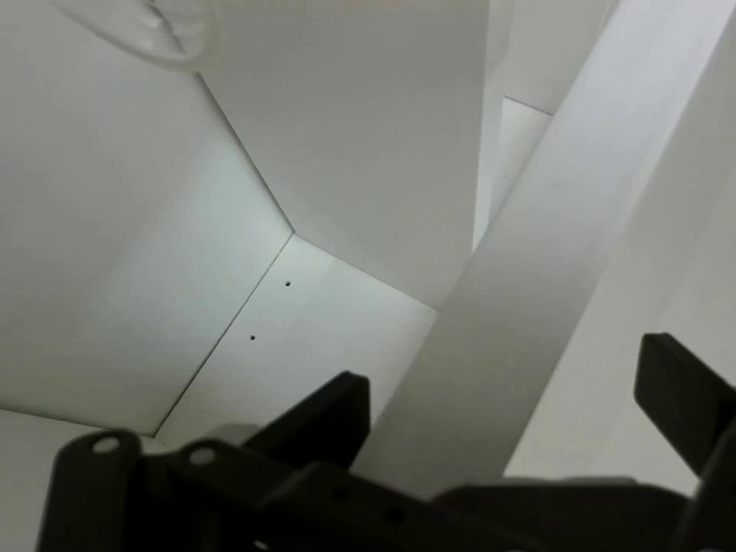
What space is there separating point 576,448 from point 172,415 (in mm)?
471

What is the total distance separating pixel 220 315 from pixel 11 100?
375 millimetres

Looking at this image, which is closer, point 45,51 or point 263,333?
point 45,51

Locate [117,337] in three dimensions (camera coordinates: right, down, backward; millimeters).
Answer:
(-230, 57, -524)

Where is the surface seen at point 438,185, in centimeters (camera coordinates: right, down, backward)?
(4.7, -6.0, -37.2)

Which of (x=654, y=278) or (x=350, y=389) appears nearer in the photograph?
(x=350, y=389)

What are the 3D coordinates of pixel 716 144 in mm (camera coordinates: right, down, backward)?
(439, -166, -700)

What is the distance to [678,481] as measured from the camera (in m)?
0.58

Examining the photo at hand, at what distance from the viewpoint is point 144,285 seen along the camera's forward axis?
0.52 meters

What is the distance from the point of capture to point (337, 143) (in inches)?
15.71

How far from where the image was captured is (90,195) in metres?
0.41

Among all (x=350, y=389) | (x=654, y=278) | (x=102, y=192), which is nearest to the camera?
(x=350, y=389)

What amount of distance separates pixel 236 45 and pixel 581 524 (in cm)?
34.6

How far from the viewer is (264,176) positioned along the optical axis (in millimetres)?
554

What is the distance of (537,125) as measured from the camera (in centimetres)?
69.6

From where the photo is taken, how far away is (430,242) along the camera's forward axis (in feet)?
1.54

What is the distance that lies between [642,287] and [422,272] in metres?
0.29

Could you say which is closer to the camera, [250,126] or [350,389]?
[350,389]

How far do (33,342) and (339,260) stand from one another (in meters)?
0.36

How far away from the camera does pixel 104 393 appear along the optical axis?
557 millimetres

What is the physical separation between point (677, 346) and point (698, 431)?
0.92 inches

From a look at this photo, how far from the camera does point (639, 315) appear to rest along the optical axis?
2.109 feet

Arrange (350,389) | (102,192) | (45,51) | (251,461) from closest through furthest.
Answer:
(251,461), (350,389), (45,51), (102,192)
